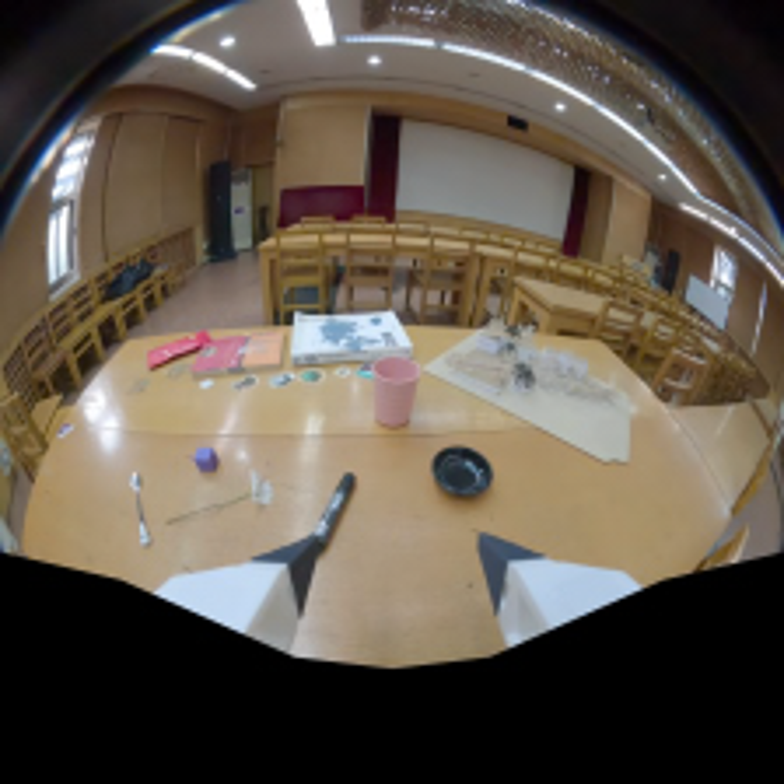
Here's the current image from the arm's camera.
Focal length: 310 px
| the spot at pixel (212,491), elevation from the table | 0 inches |
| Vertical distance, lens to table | 15 inches |
